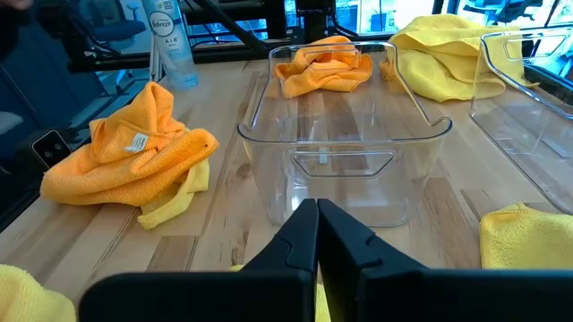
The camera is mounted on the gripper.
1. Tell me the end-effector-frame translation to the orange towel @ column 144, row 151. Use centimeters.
left: 16.9, then down: 4.5, then forward: 20.6
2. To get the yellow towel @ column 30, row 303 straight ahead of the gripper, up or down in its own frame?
down
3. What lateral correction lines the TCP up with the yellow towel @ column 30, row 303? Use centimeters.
left: 17.8
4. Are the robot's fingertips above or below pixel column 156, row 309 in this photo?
Above.
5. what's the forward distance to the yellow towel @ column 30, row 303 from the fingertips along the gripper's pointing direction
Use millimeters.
47
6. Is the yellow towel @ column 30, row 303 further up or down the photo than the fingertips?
Down.
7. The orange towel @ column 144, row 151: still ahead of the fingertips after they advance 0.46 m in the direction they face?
Nope.
